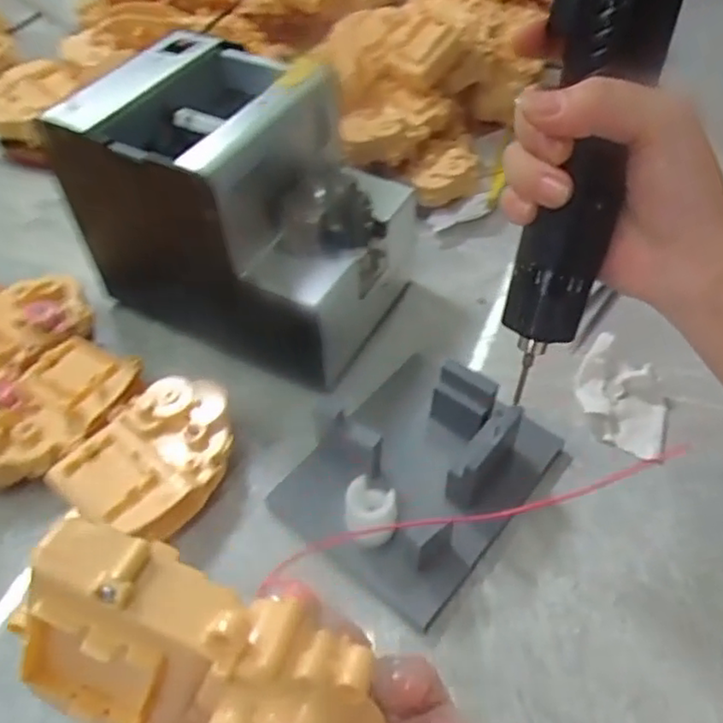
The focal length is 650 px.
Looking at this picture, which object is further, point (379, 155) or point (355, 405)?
point (379, 155)

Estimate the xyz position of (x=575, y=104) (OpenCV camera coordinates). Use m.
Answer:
(0.077, -0.092, 0.233)

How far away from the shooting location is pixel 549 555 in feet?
1.11

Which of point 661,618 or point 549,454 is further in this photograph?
point 549,454

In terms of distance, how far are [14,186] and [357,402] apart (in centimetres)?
38.9

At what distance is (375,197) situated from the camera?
0.40 m

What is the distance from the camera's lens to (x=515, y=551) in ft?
1.12

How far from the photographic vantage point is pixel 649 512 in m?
0.36

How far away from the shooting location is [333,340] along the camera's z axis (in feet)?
1.38

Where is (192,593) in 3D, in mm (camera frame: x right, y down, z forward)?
(-41, 56, 157)

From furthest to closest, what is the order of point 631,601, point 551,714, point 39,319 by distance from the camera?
1. point 39,319
2. point 631,601
3. point 551,714

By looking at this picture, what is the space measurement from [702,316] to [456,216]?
0.845ft

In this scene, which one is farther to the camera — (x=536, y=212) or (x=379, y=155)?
(x=379, y=155)

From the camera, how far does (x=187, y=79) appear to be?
0.40 meters

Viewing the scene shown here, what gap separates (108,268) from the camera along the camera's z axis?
0.44 metres

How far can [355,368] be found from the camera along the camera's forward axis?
1.365 ft

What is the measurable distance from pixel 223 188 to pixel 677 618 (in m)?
0.31

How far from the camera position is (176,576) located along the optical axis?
159mm

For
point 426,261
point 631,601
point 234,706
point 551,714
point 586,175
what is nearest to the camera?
point 234,706

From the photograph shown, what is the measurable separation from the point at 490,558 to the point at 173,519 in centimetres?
16.7

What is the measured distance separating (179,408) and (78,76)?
1.332 ft

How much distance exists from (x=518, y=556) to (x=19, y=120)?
0.55 m

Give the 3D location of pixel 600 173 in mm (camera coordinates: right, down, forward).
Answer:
(92, -72, 249)
